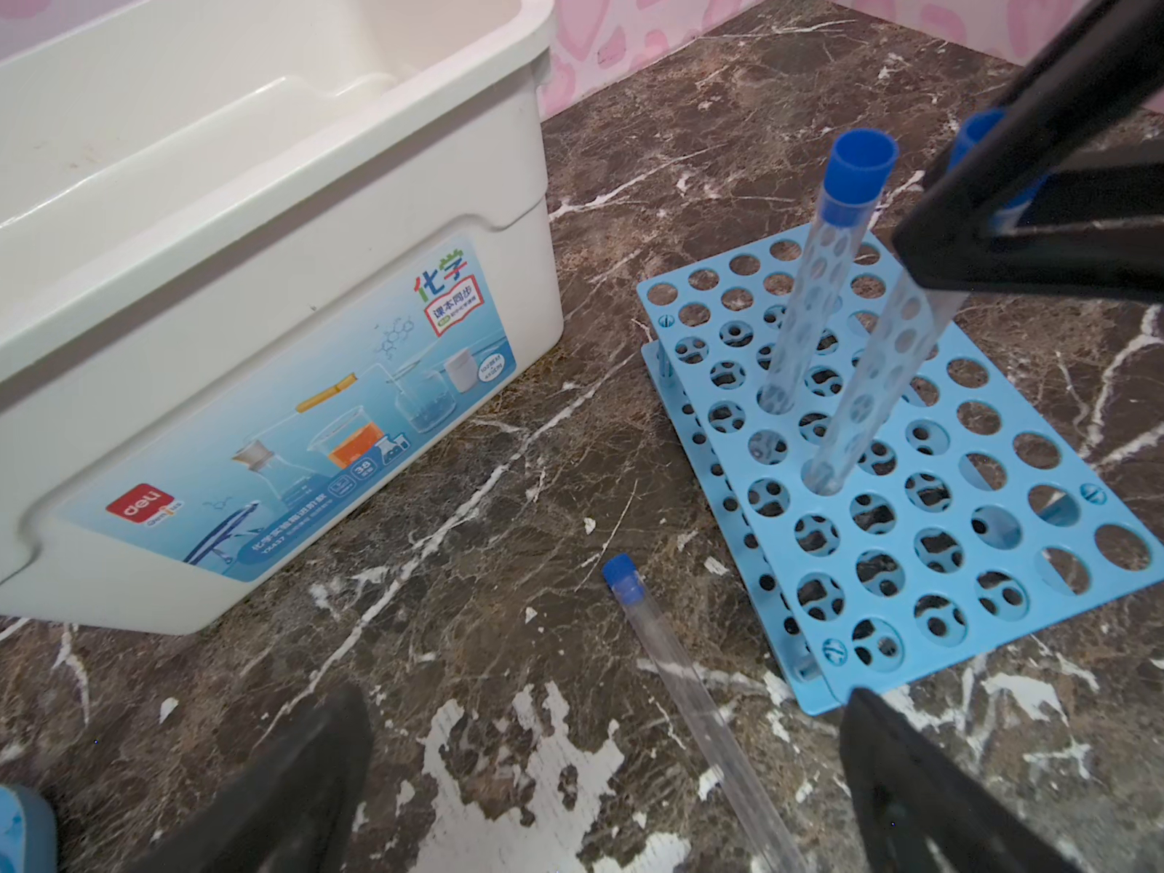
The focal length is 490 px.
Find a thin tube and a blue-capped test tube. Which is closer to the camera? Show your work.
Thin tube: at (771, 841), depth ≈ 19.1 cm
Blue-capped test tube: at (863, 150), depth ≈ 13.2 cm
Compare the depths: 13.2 < 19.1
Closer to the camera: blue-capped test tube
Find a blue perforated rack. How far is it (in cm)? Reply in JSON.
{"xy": [975, 537], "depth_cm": 17.6}
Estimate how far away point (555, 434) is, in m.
0.296
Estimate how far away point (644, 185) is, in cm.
40.3
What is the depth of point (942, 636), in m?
0.168
